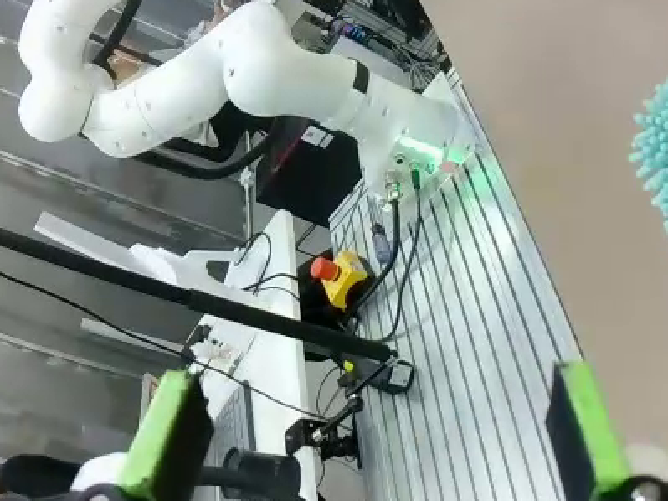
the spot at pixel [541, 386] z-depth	0.67 m
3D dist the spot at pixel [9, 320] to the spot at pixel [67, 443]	0.71 m
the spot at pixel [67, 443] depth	2.71 m
